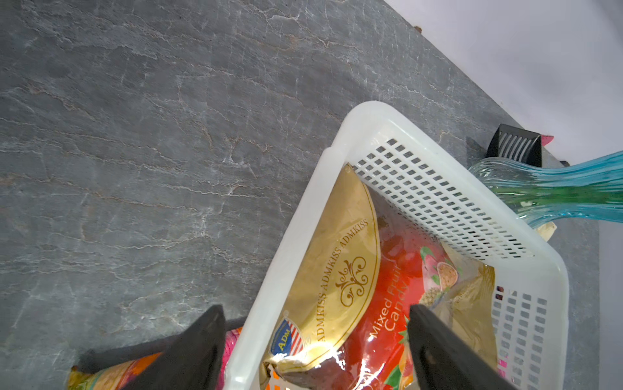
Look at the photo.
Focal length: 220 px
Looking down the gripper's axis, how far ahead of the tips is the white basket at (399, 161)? 15 centimeters ahead.
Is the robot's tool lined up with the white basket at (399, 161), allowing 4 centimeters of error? no
